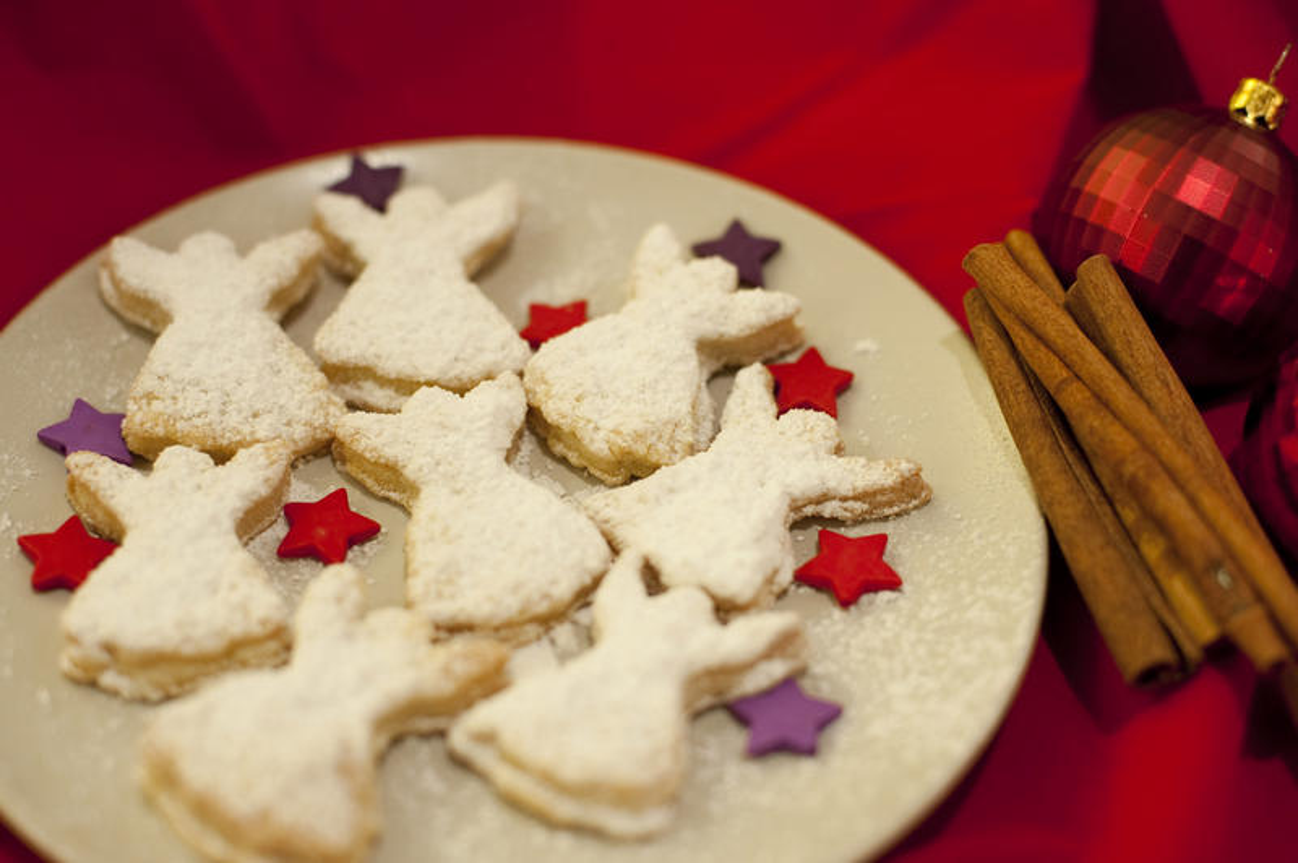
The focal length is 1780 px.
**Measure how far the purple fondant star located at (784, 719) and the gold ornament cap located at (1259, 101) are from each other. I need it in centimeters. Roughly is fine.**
14 centimetres

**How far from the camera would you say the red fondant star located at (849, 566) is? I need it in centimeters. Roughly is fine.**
30 centimetres

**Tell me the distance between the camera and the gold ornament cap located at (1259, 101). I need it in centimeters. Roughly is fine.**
32 centimetres

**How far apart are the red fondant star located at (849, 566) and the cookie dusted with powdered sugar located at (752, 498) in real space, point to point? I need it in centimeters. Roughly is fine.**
2 centimetres

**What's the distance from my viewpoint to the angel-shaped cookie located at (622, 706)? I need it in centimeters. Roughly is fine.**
27 centimetres

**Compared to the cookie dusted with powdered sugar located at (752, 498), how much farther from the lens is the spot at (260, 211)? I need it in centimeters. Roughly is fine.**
7 centimetres

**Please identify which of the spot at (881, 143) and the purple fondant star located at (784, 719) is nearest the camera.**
The purple fondant star located at (784, 719)

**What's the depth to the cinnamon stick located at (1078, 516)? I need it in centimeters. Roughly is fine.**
30 centimetres

